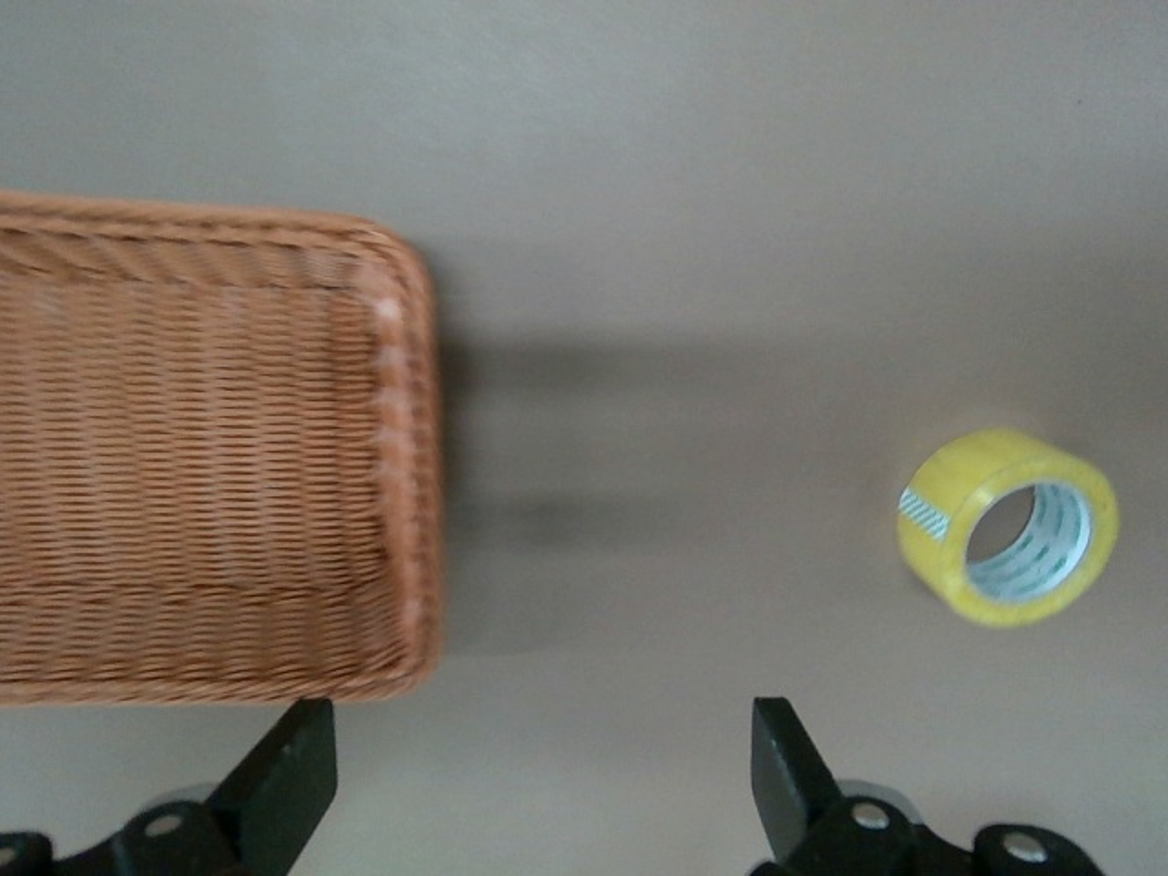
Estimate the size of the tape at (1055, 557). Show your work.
Real size ≈ 12.1 cm
Opposite edges: (910, 482), (1098, 575)
Size in the image = √((1098 − 910)² + (575 − 482)²) = 210 px
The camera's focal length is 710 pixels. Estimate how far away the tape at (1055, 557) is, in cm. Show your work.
Depth = focal length × real size / size in the image = 710 × 12.1 / 210 = 40.9 cm
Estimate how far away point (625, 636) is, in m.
0.43
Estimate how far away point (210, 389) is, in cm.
36.2
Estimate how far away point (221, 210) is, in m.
0.29
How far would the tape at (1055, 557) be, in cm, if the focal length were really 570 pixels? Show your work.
Depth = focal length × real size / size in the image = 570 × 12.1 / 210 = 32.8 cm
